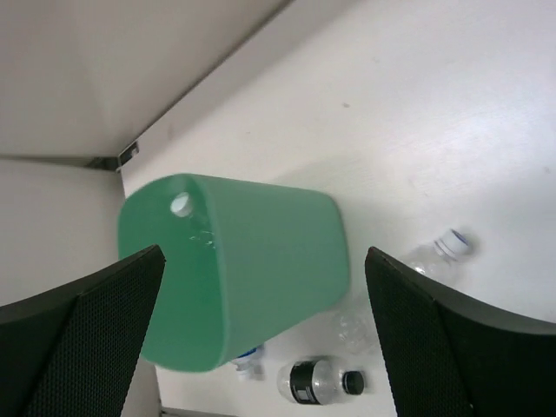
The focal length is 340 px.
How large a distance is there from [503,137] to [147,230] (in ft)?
1.511

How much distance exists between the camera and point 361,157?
50.0 cm

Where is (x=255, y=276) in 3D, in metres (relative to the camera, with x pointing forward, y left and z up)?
(0.342, 0.023, -0.063)

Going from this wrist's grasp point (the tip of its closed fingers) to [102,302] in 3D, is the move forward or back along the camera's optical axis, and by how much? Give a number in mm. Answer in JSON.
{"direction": "back", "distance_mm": 51}

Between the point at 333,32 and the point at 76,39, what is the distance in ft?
1.325

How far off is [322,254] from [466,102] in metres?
0.259

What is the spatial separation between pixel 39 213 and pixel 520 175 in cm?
98.9

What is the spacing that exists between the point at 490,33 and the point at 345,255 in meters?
0.330

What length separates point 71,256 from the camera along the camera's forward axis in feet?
2.882

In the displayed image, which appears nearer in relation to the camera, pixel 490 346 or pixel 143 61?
pixel 490 346

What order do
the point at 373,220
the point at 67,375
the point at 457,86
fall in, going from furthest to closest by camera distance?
the point at 373,220
the point at 457,86
the point at 67,375

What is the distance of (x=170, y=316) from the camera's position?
0.467 metres

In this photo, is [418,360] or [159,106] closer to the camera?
[418,360]

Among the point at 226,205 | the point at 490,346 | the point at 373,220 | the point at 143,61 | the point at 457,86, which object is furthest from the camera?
the point at 143,61

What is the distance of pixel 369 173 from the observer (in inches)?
19.43

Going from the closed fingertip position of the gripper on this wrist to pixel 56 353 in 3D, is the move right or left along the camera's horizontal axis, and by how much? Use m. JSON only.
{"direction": "left", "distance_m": 0.045}

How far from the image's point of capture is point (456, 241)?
421 millimetres

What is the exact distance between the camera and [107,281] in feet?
0.333

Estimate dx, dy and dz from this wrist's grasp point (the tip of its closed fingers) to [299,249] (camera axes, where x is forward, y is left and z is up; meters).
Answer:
(0.259, -0.031, -0.027)

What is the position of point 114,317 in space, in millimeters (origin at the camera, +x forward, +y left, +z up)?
(105, 51, -32)

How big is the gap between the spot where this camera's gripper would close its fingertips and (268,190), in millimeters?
267

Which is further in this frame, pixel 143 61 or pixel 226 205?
pixel 143 61

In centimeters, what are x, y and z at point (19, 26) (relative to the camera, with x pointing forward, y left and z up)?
(48.3, 37.1, 26.8)

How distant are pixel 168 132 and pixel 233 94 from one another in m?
0.231

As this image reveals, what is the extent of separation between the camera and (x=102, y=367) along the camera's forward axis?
98 mm

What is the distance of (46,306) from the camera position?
8.1 centimetres

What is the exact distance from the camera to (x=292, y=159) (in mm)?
582
